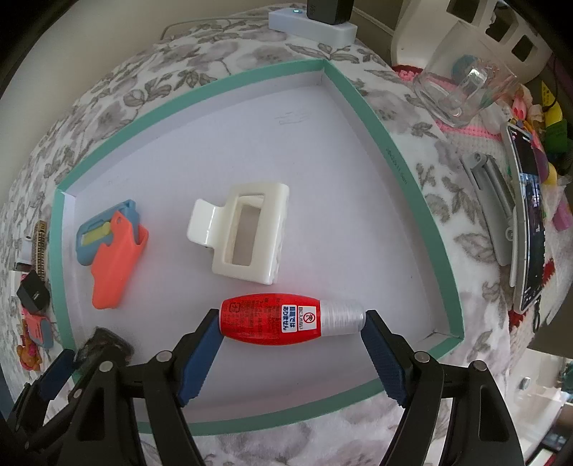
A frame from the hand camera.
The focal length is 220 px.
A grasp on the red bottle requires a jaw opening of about 2.6 cm.
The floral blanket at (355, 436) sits 11.6 cm from the camera.
